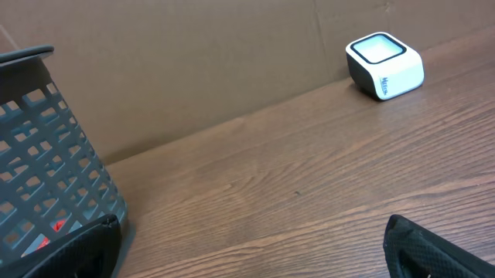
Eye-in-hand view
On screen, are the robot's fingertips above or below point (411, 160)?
The robot's fingertips appear below point (411, 160) in the camera image.
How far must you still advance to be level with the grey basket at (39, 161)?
Estimated 14.6cm.
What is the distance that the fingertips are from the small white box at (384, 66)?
It's 44.4cm.
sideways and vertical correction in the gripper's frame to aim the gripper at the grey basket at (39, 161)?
Move 21.3cm to the left and 5.9cm down.
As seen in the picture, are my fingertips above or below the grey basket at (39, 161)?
The fingertips appear below the grey basket at (39, 161) in the picture.
